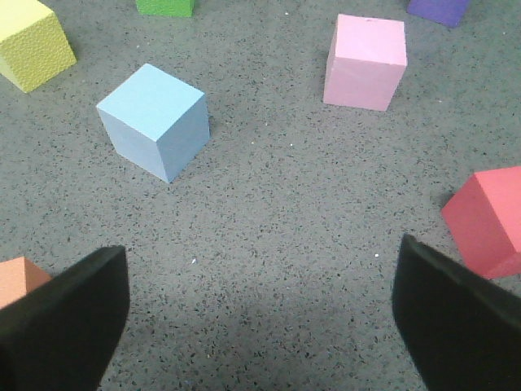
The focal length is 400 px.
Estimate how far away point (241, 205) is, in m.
0.333
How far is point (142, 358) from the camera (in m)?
0.269
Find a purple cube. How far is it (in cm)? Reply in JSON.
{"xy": [448, 12], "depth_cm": 45.6}
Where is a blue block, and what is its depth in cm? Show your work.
Position in the image: (155, 116)
Endpoints: (119, 86), (195, 154)
Apparent size = sqrt((195 - 119)^2 + (154 - 86)^2) = 102 px
Real size ≈ 8.2 cm
Distance from the camera = focal length * real size / apparent size = 400 * 8.2 / 102 = 32.2 cm
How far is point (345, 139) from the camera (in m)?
0.374
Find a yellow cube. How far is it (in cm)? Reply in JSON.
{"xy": [35, 49], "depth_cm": 37.0}
